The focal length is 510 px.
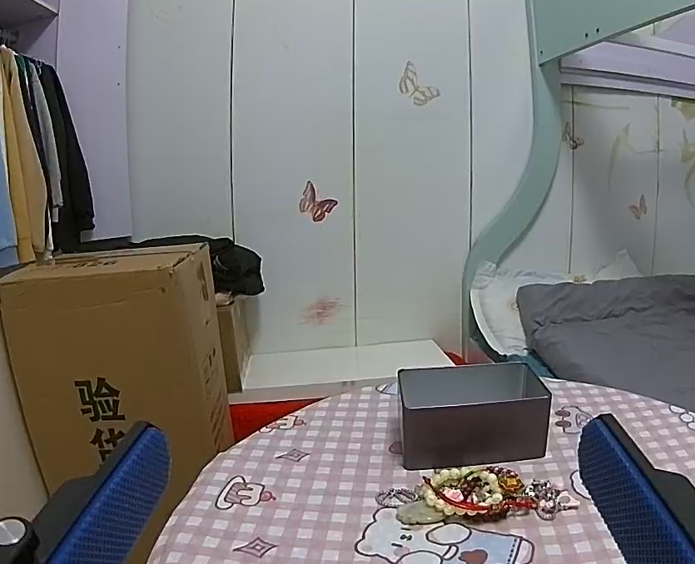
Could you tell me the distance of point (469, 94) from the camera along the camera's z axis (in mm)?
1610

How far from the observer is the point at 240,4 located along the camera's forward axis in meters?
1.484

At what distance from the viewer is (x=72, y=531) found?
0.071 m

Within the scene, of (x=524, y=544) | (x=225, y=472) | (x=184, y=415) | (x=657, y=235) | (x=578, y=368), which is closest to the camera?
(x=524, y=544)

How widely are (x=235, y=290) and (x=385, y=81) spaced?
81.4 centimetres

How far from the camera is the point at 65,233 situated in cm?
132.9

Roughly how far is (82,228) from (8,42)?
2.330 ft

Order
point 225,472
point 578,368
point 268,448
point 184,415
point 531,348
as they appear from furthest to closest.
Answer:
point 531,348 → point 578,368 → point 184,415 → point 268,448 → point 225,472

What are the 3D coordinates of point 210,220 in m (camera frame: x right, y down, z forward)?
(-0.444, -0.196, 1.617)

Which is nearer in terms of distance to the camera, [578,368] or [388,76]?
[578,368]

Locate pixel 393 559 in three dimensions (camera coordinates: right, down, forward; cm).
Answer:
(3.1, 20.4, 33.8)

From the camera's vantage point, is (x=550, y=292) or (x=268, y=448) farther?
(x=550, y=292)

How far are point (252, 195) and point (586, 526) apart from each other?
1442mm

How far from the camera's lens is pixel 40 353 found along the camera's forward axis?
94.1cm

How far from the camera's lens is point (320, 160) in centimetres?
161.6

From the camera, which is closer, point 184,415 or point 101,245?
point 184,415

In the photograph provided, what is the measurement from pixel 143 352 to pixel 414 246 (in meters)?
1.006

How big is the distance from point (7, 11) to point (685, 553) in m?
1.757

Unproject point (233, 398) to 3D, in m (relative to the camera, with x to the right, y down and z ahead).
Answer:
(-0.321, 0.326, 1.396)

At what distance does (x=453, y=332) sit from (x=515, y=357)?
0.378m

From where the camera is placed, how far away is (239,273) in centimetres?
141.1

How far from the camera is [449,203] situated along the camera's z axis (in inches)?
66.24

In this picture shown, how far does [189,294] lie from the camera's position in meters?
1.010
